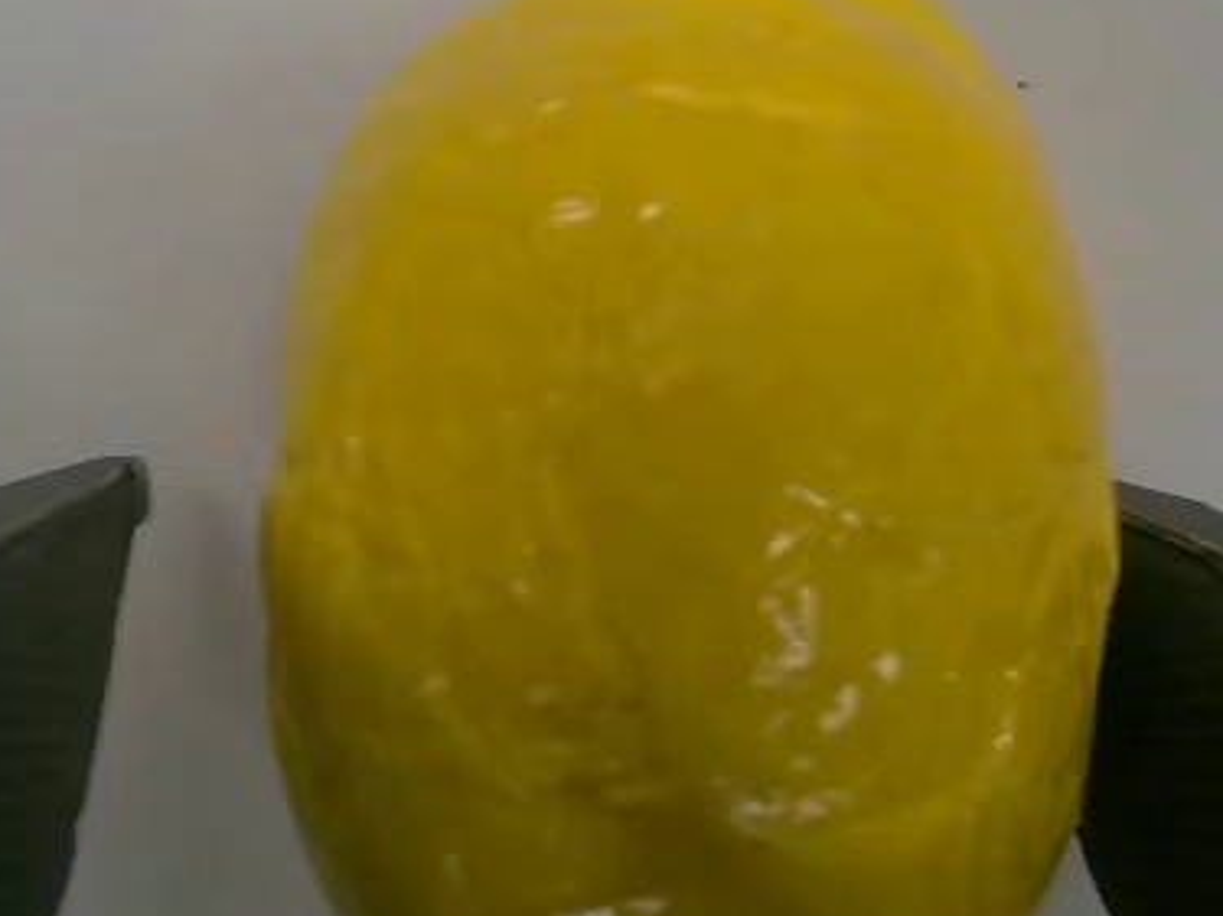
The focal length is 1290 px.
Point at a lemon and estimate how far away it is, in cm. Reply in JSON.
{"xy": [689, 529], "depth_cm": 6.4}
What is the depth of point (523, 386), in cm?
6.7
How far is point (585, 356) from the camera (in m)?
0.07
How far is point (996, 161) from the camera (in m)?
0.07
